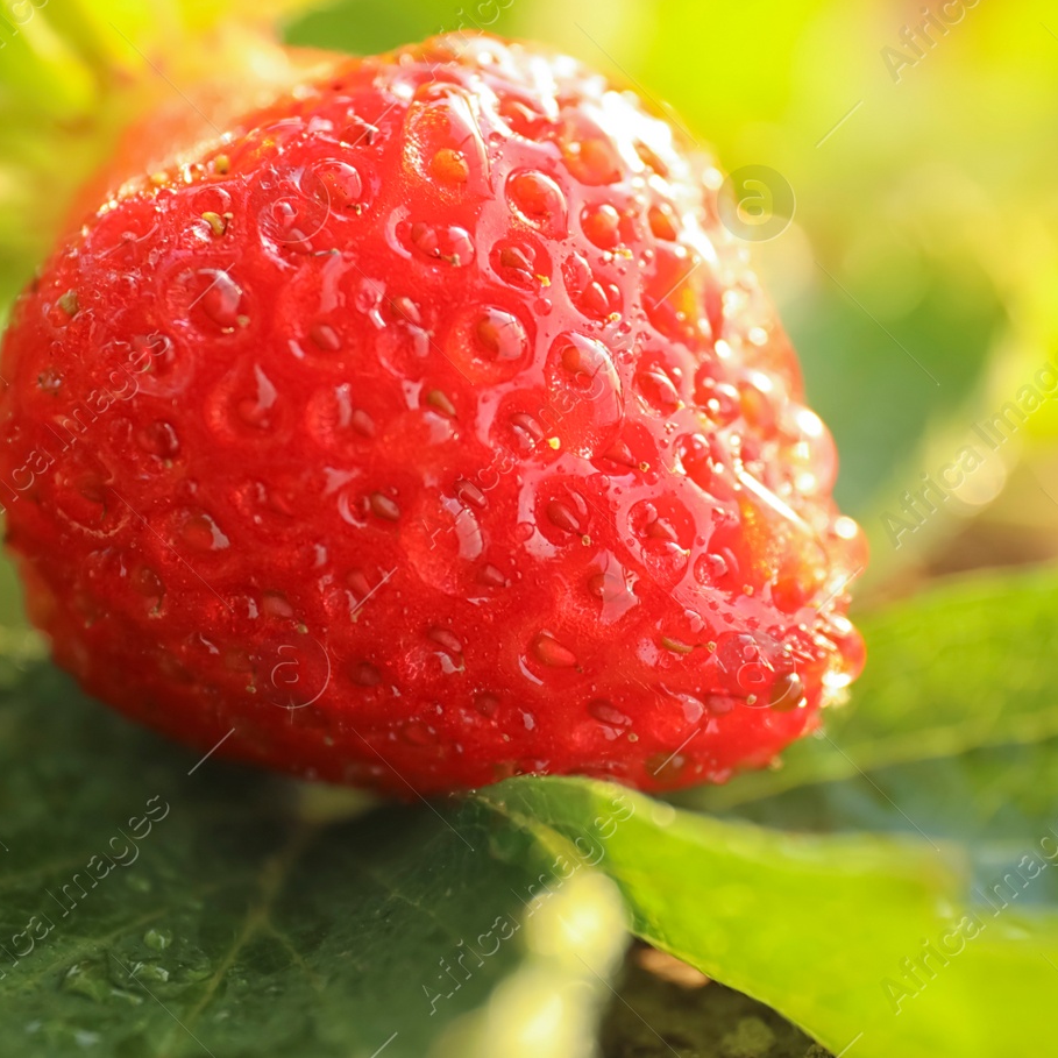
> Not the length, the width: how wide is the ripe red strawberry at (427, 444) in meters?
0.027 m
